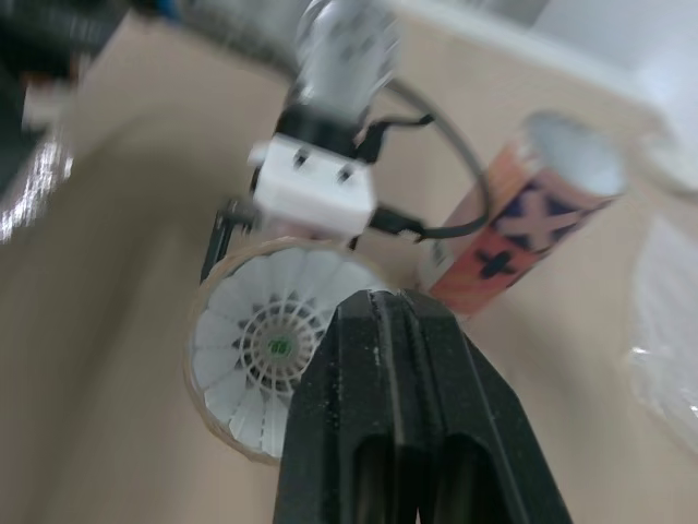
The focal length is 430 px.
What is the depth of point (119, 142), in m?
0.32
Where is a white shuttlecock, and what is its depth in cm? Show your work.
Location: (265, 317)
Edge pixels: (213, 421), (324, 246)
Apparent size = sqrt((324 - 213)**2 + (421 - 246)**2) = 207 px
True size ~ 7.4 cm
Distance from the camera = focal length * true size / apparent size = 430 * 7.4 / 207 = 15.4 cm
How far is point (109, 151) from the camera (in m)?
0.32
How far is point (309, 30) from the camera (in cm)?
21.8
